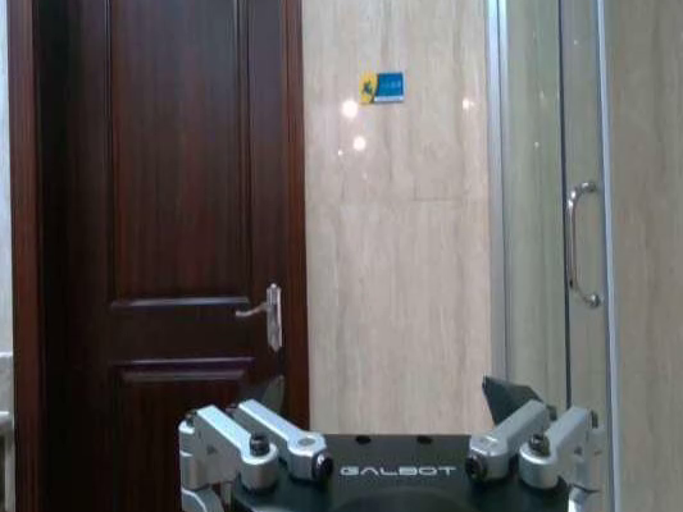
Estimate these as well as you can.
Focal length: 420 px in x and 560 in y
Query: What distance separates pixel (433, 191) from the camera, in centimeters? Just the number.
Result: 97.7
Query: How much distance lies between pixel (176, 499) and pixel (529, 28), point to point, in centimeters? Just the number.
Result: 123.8
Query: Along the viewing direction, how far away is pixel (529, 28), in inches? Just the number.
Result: 35.5
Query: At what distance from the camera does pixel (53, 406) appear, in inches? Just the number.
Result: 44.3
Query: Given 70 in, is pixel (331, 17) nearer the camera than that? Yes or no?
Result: Yes.
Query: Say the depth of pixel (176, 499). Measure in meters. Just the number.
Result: 1.123
